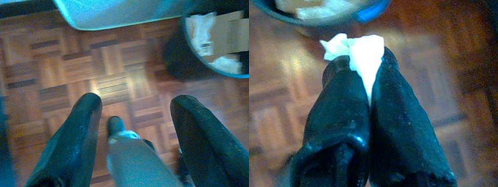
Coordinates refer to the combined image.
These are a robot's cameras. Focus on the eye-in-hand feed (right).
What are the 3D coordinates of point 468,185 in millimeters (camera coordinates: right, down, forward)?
(305, 295, 760)

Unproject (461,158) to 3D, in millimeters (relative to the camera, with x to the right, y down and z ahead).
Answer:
(278, 207, 751)

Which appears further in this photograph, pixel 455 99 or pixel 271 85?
pixel 455 99

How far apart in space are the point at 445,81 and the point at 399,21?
23.9 centimetres

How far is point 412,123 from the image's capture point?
5.8 centimetres

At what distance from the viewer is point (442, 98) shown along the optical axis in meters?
0.730

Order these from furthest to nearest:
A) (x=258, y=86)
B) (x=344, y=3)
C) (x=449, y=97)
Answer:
1. (x=449, y=97)
2. (x=258, y=86)
3. (x=344, y=3)

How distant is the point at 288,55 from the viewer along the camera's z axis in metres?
0.636

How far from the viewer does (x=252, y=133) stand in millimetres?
620

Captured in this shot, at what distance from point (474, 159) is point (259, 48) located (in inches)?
29.62

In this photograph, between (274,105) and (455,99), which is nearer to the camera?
(274,105)

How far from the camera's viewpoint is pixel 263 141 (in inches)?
24.61

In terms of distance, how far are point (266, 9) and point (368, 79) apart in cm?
42.0

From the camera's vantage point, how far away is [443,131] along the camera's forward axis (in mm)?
735

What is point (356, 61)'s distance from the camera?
6.8 cm

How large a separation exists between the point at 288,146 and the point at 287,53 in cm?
27.2

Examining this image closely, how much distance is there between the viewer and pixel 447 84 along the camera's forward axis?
0.732m

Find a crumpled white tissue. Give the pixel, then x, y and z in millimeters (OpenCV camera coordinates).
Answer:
[356,55], at (-5, -12, 69)
